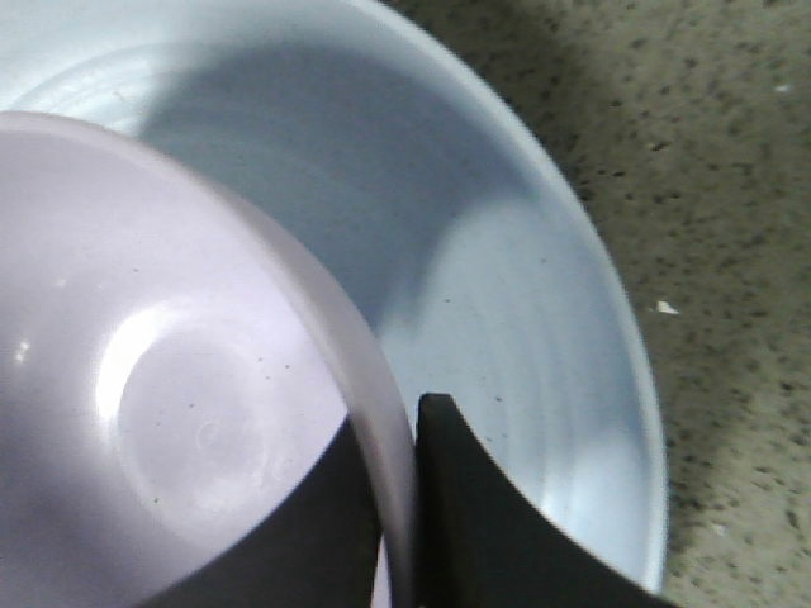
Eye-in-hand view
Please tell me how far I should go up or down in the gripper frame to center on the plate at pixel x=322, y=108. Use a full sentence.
The up/down move of the end effector in its own frame that lines it up with the plate at pixel x=322, y=108 is 58 mm up.

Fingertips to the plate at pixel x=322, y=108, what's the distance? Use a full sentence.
From the fingertips, the distance to the plate at pixel x=322, y=108 comes to 78 mm.

